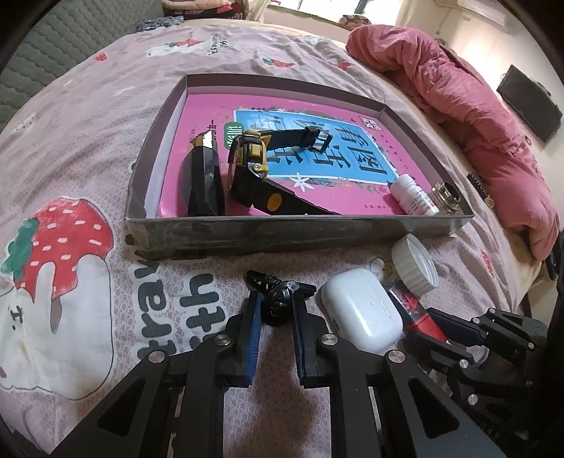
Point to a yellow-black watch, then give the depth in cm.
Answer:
(247, 159), 11.1 cm

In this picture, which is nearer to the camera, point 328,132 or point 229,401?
point 229,401

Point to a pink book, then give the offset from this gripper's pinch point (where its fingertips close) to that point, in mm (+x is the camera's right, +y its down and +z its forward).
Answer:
[317, 148], offset (38, -124, 62)

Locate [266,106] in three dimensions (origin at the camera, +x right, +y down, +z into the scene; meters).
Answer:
(-0.015, -0.162, 0.224)

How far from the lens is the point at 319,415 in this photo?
95 millimetres

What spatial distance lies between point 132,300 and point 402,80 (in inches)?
41.57

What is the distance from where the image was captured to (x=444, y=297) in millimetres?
155

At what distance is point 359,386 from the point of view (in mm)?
55

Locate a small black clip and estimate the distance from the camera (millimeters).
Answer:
[275, 292], 119 millimeters

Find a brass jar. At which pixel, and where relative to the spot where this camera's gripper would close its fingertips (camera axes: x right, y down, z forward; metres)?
[448, 197], offset (0.167, -0.078, 0.033)

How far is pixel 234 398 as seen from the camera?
90 mm

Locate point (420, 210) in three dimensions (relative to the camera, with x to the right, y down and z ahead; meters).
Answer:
(0.119, -0.026, 0.154)

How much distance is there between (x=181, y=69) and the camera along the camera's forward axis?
0.26 meters

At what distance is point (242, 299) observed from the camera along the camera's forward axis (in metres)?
0.12

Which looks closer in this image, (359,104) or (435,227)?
(435,227)

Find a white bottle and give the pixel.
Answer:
(412, 197)

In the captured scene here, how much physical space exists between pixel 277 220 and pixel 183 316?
0.07 meters

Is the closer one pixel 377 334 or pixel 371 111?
pixel 377 334

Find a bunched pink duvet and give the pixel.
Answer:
(458,106)

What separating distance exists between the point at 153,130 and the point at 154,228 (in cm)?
8.9

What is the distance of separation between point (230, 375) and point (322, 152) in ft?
0.63

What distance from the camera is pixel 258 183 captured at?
0.374 feet

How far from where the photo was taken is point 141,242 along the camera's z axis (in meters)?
0.10
